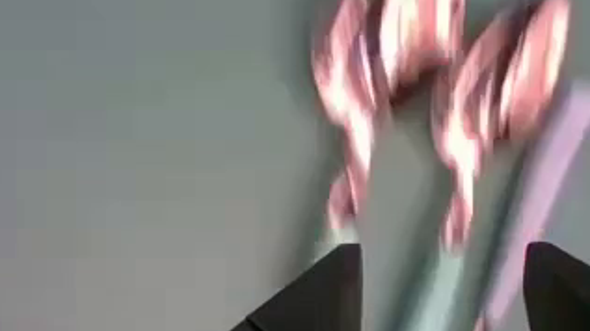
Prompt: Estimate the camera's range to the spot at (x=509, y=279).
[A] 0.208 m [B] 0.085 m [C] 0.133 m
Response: A

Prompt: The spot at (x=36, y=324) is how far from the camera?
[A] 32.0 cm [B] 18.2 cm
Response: B

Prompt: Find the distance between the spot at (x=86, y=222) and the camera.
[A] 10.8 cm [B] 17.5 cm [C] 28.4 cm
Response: B

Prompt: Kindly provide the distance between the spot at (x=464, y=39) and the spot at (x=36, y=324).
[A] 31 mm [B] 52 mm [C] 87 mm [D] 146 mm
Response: D

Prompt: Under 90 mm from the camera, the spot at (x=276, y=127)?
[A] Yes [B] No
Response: B

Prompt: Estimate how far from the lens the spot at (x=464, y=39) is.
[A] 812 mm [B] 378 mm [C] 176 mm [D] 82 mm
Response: C

